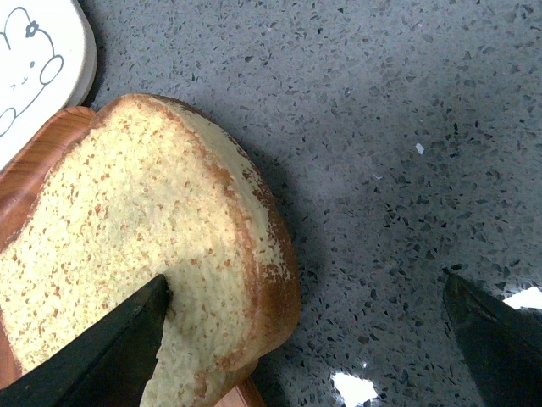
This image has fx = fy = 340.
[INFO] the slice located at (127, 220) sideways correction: Left 5 cm.
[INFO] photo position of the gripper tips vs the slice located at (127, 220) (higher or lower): Lower.
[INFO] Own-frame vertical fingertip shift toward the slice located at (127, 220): Up.
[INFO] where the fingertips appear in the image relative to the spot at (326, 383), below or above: Above.
